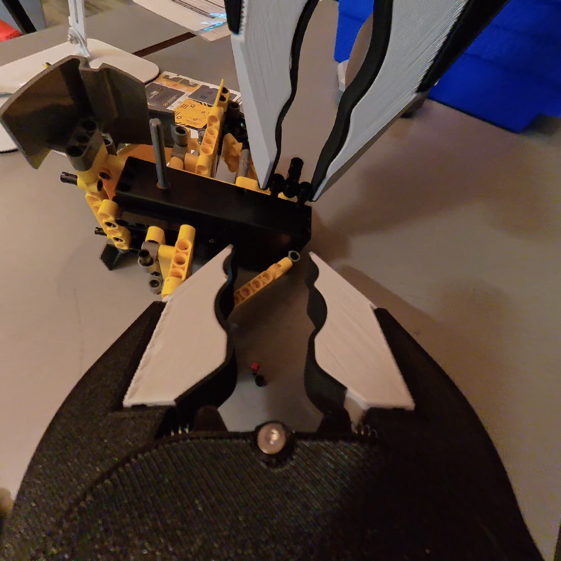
Prompt: Compute the depth of the blue bin @ (494,62) in camera coordinates.
Response: Relative to the camera, the blue bin @ (494,62) sits at a depth of 10.6 inches.

Prompt: Estimate how far from the lens the sticker sheet @ (184,100) is.
Response: Judging by eye, the sticker sheet @ (184,100) is 12.0 inches from the camera.

Prompt: how far away is the thin yellow beam @ (261,278) from the camera in this shot
Response: The estimated depth of the thin yellow beam @ (261,278) from the camera is 5.9 inches.

Prompt: At what distance from the camera does the point at (271,7) appear?
Response: The camera sees the point at (271,7) at a depth of 3.1 inches.

Prompt: Is the grey table @ (446,239) in excess of 6 inches from the lens? Return a boolean.
Response: True

Prompt: Depth reading at the point at (28,19)?
Response: The distance between the lens and the point at (28,19) is 47.4 inches.

